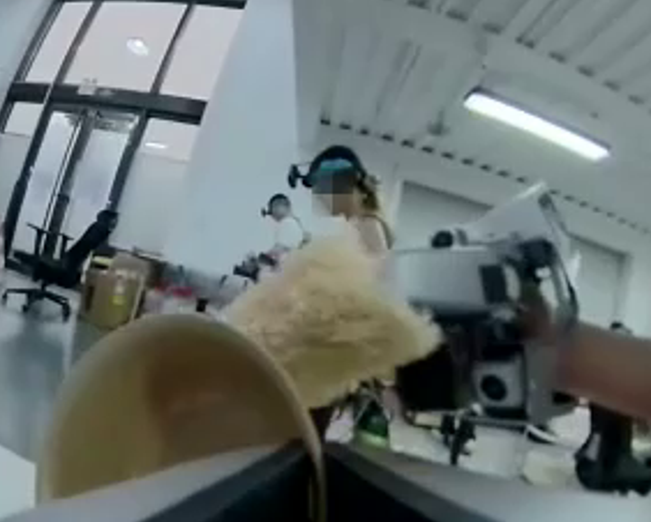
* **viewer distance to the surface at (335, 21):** 2.01 m
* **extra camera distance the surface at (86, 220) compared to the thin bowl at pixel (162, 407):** 3.77 m
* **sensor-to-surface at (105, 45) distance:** 4.07 m
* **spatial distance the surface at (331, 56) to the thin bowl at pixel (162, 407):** 3.02 m
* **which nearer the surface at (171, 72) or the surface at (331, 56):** the surface at (331, 56)
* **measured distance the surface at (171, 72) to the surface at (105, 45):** 1.30 m
